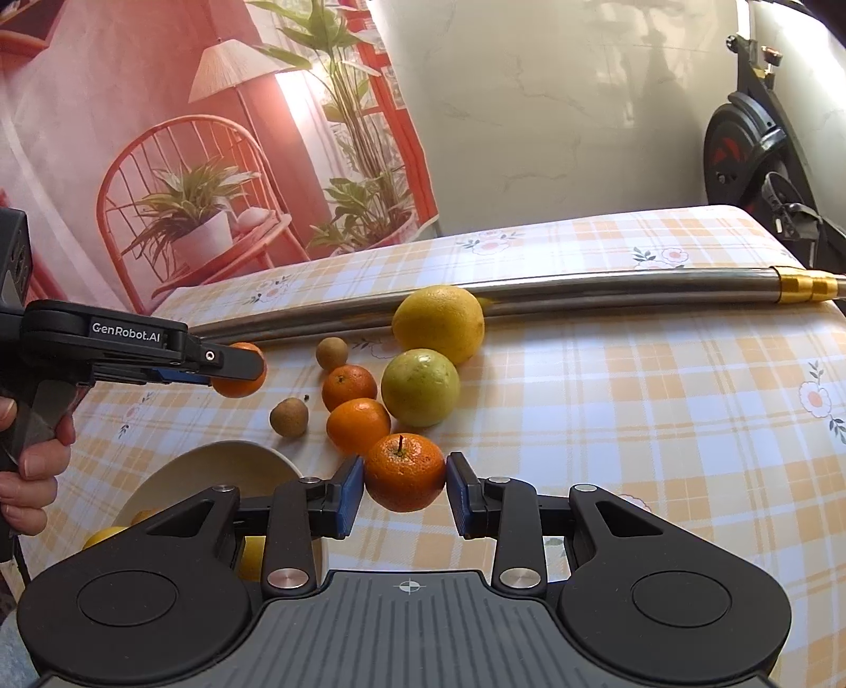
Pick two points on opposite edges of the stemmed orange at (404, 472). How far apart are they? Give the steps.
True size ≈ 2.8 cm
Edges: (404, 433), (404, 512)
Size in the image = 512 - 433 = 79 px
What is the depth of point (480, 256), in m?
0.39
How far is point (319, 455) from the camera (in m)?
0.26
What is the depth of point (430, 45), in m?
0.94
